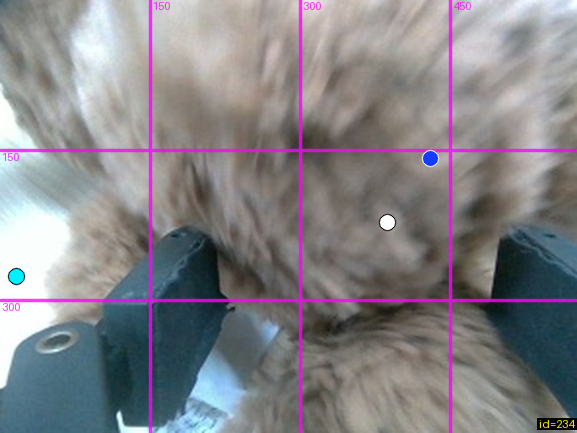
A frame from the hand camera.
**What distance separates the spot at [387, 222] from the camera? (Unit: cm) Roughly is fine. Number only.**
8

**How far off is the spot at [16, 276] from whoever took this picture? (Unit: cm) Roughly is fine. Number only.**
20

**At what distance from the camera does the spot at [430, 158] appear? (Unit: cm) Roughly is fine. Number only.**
8

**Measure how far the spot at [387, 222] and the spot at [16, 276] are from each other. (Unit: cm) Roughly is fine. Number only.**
18

